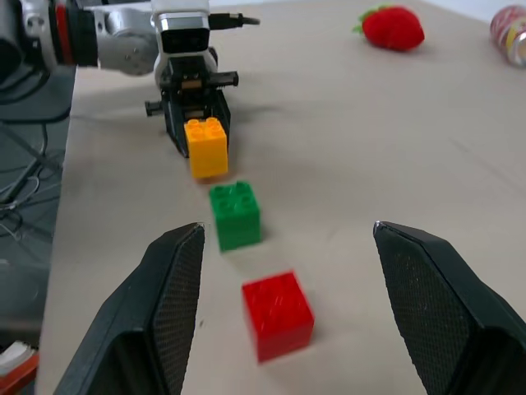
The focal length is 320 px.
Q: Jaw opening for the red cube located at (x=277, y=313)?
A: approximately 1.3 in
